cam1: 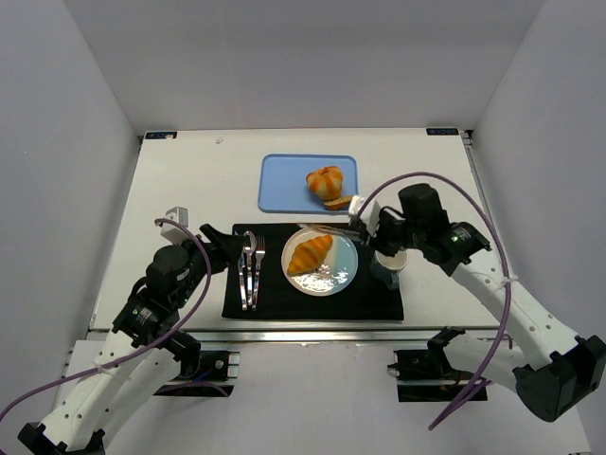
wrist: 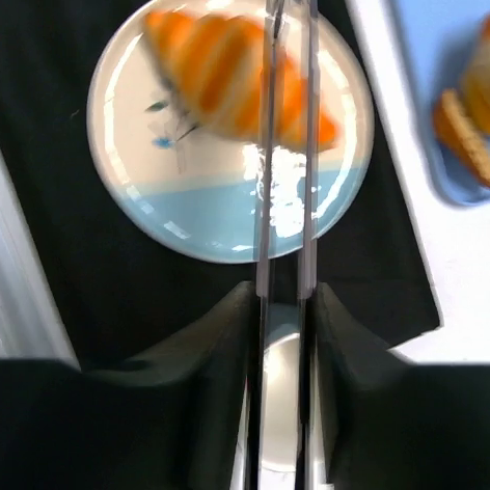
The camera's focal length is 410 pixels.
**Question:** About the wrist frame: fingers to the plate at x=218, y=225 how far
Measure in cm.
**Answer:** approx. 18 cm

